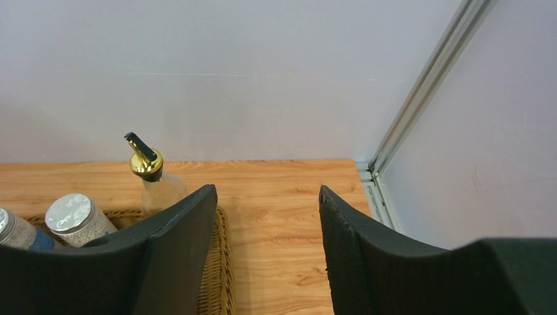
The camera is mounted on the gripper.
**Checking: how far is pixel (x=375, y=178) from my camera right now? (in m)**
0.708 m

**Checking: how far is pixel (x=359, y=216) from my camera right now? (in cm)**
9.9 cm

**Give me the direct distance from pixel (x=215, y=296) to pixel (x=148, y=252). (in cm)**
45.3 cm

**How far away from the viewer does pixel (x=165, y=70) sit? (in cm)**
47.0 cm

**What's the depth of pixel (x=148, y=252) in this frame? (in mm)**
74 mm

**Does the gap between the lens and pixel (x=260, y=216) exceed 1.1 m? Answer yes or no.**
no

